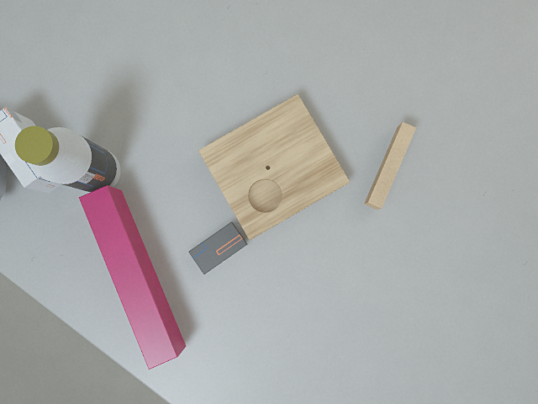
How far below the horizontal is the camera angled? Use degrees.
86

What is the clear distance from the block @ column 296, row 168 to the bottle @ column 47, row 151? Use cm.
8.9

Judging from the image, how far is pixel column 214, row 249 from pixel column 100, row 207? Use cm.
12.4

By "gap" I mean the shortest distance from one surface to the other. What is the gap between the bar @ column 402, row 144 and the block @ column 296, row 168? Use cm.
2.5

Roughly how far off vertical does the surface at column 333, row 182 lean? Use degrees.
90

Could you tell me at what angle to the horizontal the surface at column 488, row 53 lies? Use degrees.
0

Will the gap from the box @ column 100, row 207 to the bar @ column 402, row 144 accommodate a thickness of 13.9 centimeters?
yep

